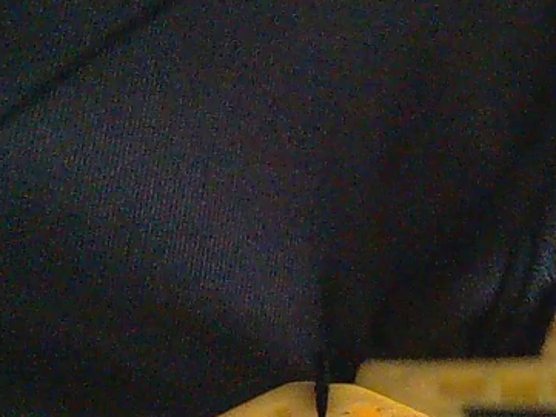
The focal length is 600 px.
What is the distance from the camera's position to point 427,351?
0.145 metres

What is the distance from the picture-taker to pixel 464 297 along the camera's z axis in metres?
0.139

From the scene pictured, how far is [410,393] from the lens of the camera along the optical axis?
0.433ft

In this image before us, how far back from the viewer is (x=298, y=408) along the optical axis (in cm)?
8.2

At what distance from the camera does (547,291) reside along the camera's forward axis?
132 millimetres

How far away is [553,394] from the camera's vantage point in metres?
0.119

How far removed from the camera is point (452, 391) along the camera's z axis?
0.420 feet

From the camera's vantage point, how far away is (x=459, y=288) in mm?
140
